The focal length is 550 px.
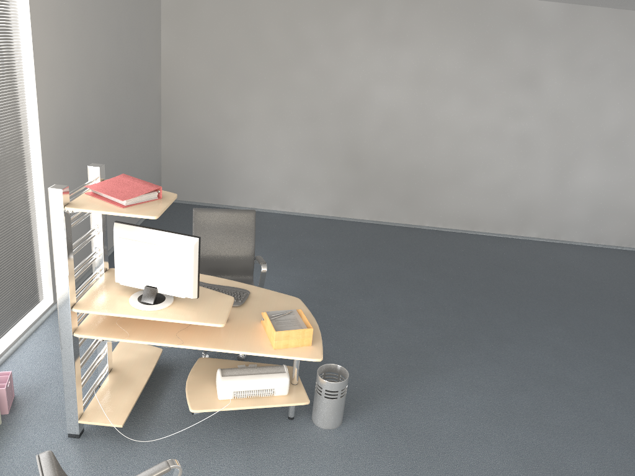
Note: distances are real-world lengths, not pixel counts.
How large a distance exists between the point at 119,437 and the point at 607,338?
4.32 metres

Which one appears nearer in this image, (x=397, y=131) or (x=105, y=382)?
(x=105, y=382)

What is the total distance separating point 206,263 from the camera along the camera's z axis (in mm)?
4284

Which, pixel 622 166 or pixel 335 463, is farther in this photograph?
pixel 622 166

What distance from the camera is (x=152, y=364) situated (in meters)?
3.84

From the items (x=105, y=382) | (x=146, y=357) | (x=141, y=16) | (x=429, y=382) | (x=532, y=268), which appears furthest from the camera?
(x=532, y=268)

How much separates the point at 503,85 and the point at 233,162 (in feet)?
11.8

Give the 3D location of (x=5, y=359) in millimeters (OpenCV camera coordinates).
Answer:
(-2235, 868, 3936)

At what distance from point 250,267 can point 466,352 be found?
6.42 feet

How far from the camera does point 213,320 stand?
3.03 metres

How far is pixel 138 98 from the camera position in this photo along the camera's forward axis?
6224 millimetres

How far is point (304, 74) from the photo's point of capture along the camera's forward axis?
6.91 metres

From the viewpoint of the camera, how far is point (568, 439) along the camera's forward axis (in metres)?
3.75

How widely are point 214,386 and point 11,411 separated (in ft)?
4.25

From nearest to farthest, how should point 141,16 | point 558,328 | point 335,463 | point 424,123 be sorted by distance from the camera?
1. point 335,463
2. point 558,328
3. point 141,16
4. point 424,123

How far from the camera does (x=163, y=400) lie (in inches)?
146

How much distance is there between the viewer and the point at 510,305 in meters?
5.59

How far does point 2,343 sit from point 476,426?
136 inches

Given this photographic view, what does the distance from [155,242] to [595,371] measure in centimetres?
373

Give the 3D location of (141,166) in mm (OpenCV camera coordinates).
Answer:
(-2104, -854, 6559)

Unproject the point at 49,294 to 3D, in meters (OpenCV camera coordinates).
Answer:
(-2.26, 0.47, 4.63)

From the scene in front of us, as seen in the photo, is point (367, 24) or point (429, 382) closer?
point (429, 382)

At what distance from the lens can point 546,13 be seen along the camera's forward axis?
6577 mm
